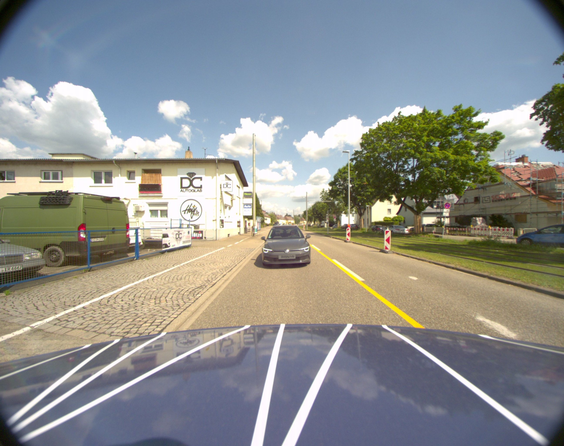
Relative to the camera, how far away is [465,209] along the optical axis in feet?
104

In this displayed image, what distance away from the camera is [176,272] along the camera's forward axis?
6714mm

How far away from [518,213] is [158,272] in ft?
121

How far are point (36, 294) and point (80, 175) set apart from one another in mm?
19173

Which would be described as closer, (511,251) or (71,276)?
(71,276)

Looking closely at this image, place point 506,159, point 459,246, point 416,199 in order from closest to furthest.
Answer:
point 459,246, point 416,199, point 506,159

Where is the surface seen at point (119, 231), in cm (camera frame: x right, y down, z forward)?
(-676, 25, 820)

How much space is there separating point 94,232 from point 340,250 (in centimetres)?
1127

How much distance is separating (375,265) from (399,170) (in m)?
21.8

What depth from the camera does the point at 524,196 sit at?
76.1 feet

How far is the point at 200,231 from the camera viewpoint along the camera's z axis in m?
17.9

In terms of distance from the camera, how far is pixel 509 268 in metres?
7.44

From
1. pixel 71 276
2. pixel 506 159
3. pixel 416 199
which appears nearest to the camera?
pixel 71 276

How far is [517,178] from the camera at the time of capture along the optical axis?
83.3 ft

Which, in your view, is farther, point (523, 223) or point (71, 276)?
point (523, 223)

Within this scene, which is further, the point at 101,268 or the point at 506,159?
the point at 506,159

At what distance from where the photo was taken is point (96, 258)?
746 cm

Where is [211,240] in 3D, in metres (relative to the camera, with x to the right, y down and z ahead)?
(-6.49, 1.43, 17.88)

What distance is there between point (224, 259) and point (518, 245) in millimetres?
17230

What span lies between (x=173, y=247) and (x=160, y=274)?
463cm

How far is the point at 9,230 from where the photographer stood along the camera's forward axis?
21.8ft

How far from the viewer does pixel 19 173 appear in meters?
17.9

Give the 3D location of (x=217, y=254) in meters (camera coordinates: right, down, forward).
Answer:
(-3.49, 1.56, 10.53)
